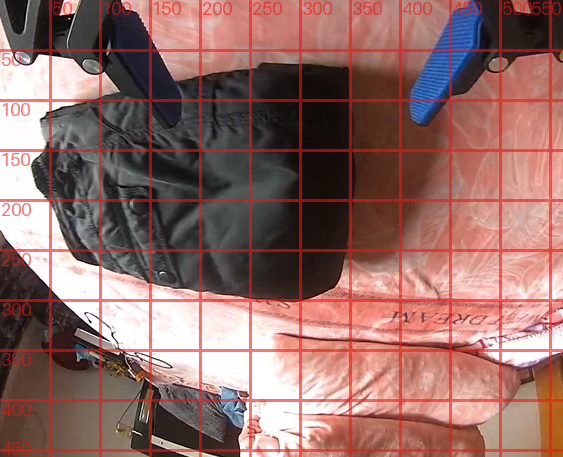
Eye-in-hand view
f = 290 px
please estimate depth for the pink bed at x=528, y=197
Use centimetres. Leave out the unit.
23.2
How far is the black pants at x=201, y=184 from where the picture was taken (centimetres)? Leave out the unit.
21.1
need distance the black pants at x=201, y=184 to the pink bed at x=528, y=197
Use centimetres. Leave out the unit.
33.8
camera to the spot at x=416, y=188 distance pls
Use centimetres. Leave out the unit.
25.8
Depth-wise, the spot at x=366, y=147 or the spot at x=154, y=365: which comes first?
spot at x=366, y=147
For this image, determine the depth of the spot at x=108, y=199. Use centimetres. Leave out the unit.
23.6
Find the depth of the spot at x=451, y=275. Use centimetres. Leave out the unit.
35.1
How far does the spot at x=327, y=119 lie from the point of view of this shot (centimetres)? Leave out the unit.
16.0
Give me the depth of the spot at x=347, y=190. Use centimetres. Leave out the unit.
20.3
